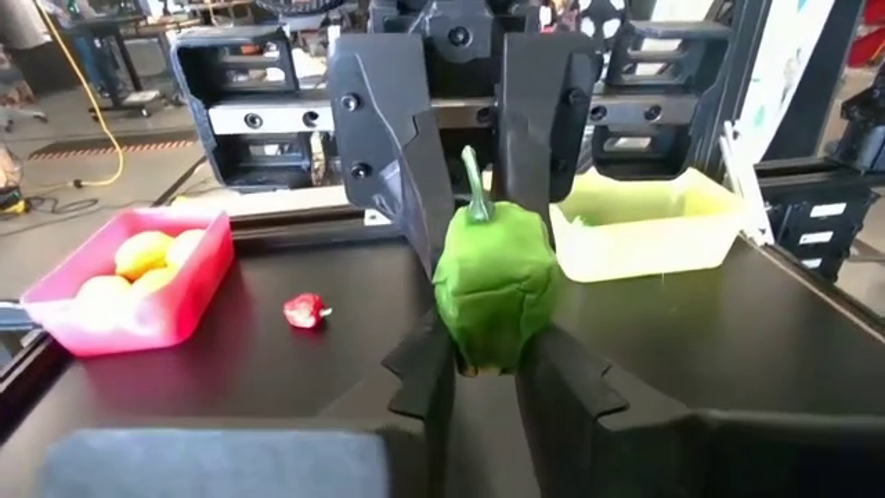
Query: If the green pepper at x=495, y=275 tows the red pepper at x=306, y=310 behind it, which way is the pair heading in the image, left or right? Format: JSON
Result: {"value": "right"}
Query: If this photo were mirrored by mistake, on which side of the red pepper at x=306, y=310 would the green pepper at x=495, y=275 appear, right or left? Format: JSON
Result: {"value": "left"}
